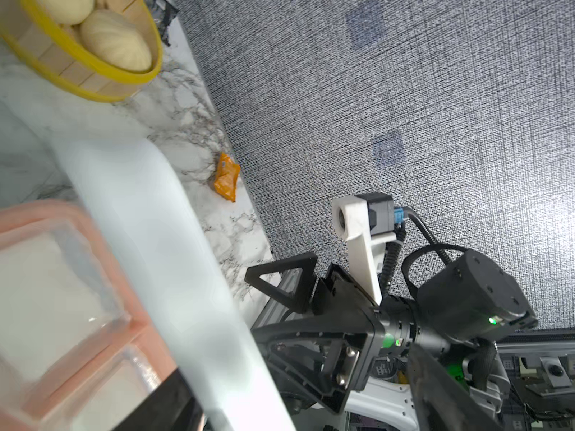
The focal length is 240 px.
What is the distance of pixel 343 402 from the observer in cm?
14.6

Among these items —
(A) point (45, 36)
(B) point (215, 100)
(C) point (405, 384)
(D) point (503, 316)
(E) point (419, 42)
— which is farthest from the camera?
(B) point (215, 100)

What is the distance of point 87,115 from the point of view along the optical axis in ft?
1.053

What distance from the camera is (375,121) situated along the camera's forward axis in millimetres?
513

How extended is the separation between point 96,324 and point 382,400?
0.364 metres

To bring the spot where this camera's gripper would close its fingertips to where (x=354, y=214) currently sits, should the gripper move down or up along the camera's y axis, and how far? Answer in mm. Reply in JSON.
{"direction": "up", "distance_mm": 53}

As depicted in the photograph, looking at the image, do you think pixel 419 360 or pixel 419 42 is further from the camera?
pixel 419 42

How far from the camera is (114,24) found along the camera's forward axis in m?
0.307

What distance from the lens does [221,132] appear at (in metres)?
0.556

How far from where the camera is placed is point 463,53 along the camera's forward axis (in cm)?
42.6

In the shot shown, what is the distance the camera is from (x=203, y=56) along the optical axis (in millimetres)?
607

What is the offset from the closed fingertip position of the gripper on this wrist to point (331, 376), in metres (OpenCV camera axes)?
(0.021, 0.043, 0.054)

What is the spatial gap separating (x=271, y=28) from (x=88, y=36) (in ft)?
1.201

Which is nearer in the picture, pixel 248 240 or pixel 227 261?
pixel 227 261

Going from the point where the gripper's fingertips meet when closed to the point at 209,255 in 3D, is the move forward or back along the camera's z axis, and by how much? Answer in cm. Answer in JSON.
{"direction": "back", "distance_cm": 2.7}

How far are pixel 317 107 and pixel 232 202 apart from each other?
0.276 meters

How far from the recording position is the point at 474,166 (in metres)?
0.471

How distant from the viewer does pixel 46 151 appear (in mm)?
277

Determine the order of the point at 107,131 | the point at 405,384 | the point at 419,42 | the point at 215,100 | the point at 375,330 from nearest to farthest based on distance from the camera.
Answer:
the point at 375,330 → the point at 107,131 → the point at 405,384 → the point at 419,42 → the point at 215,100

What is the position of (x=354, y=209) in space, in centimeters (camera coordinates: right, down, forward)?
(5.0, -0.4, 17.4)

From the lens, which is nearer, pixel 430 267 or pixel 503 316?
pixel 503 316

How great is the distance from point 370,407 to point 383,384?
0.041m

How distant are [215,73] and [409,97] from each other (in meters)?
0.456

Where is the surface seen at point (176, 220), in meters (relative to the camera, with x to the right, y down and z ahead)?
(-0.028, 0.001, 0.063)

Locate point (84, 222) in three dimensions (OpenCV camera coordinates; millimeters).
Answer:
(-144, 5, 183)

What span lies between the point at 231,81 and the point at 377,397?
2.198 feet

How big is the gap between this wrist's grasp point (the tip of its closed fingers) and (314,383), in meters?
0.072
